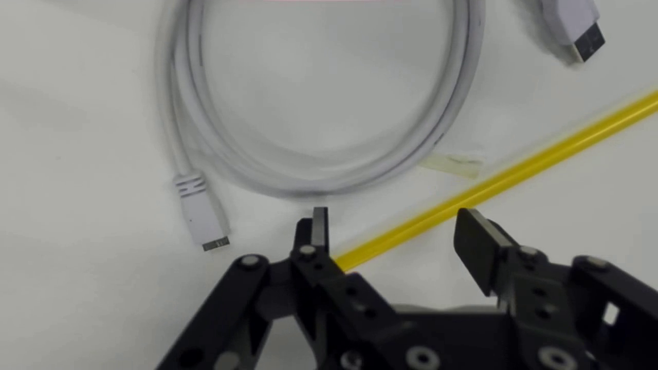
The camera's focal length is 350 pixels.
If I'm looking through this camera, how far away is the spot at (x=380, y=225)?
a. 17 cm b. 9 cm
a.
Let me know how far beyond the spot at (x=376, y=209) the spot at (x=644, y=276) sits along the viewing direction.
a. 6 cm b. 3 cm c. 1 cm d. 2 cm
b.
Is the spot at (x=31, y=90) or is the spot at (x=148, y=243) the farther one from the camera?
a. the spot at (x=31, y=90) b. the spot at (x=148, y=243)
b.
Tell me if the spot at (x=422, y=217) is beyond 7.3 cm from the camera.
a. No b. Yes
b.
depth of the spot at (x=603, y=143)
a. 136 cm b. 17 cm c. 34 cm d. 68 cm
b.
